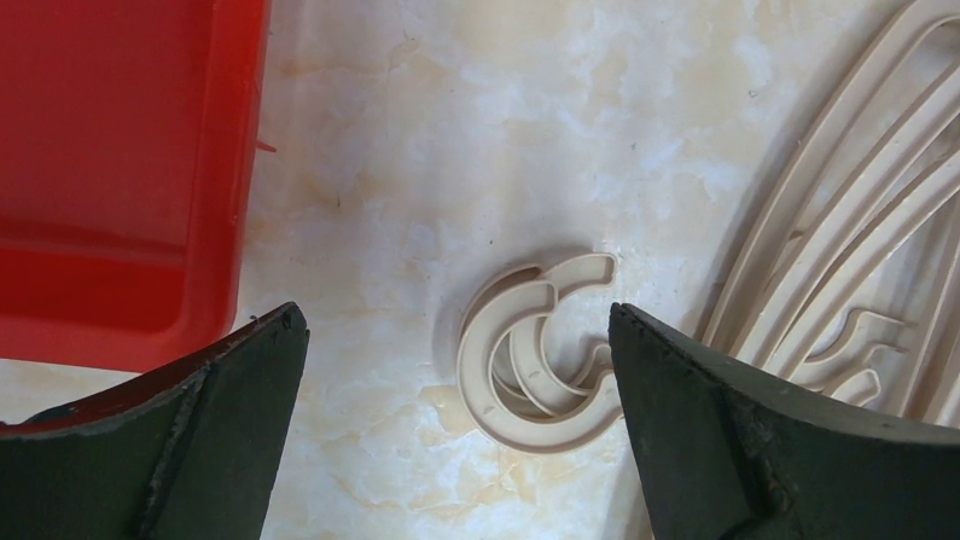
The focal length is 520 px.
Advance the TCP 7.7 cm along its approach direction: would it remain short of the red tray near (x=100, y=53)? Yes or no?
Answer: yes
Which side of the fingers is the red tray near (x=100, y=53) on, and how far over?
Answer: left by 14.8 cm
